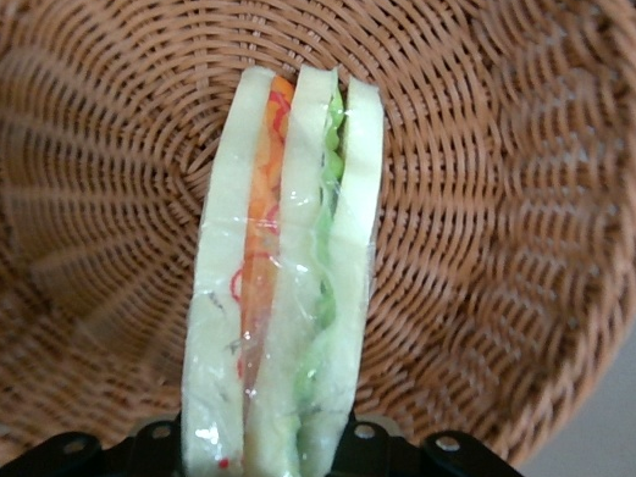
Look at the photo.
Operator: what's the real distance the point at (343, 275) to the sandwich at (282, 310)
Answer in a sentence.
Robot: My estimate is 0.019 metres.
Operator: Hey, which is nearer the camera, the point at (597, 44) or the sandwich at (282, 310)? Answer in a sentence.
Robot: It's the sandwich at (282, 310).
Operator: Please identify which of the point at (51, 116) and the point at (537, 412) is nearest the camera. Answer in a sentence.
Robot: The point at (537, 412) is nearer.
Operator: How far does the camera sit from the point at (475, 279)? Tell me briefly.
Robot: Around 0.200 metres.
